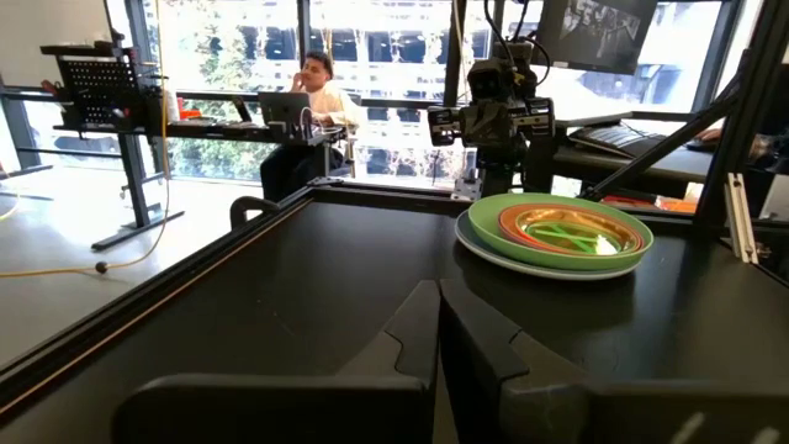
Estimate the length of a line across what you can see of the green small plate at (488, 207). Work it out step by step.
Actual span ~ 23.1 cm
Edge pixels: (470, 219), (651, 246)
Apparent span = sqrt((651 - 470)**2 + (246 - 219)**2) = 183 px
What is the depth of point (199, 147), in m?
3.357
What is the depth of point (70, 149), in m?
3.426
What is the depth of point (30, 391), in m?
0.303
